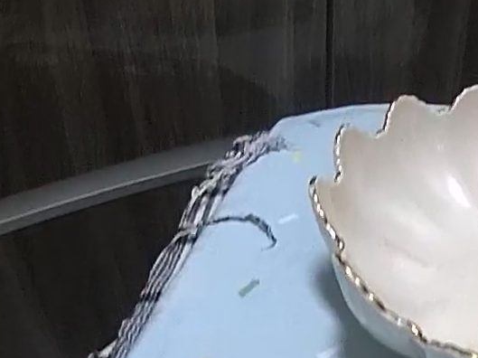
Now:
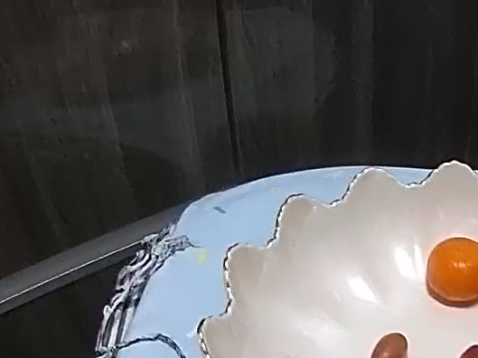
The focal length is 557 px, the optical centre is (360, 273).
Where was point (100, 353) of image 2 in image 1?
[184, 229]
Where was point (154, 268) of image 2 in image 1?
[246, 162]
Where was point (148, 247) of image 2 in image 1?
[240, 146]
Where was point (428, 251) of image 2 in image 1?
out of view
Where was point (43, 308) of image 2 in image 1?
[113, 213]
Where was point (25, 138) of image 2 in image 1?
[125, 34]
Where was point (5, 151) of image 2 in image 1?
[103, 44]
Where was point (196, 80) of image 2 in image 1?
[300, 5]
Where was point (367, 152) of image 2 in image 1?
hidden
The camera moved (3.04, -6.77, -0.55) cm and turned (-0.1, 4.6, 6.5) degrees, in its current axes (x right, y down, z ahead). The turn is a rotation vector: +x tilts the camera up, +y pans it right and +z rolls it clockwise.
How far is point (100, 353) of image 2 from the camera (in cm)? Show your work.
Match in image 1: (184, 229)
Lens distortion: too large to triangulate
Depth by eye ≈ 34.0 cm
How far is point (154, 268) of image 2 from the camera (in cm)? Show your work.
Match in image 1: (246, 162)
Lens distortion: too large to triangulate
Depth by eye ≈ 40.2 cm
